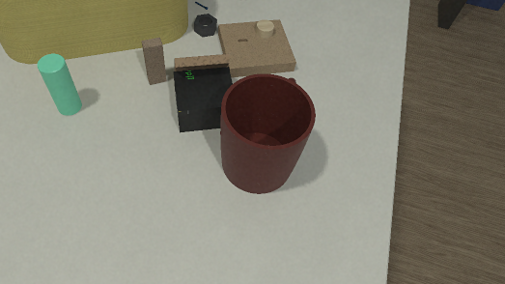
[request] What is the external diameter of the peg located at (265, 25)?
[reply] 2.6 cm.
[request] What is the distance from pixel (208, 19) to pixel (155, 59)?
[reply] 14.4 cm.
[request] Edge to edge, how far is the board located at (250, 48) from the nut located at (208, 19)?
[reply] 0.5 cm.
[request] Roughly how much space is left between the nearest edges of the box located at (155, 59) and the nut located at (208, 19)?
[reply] 9.4 cm.
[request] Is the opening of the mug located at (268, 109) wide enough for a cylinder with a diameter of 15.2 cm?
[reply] No.
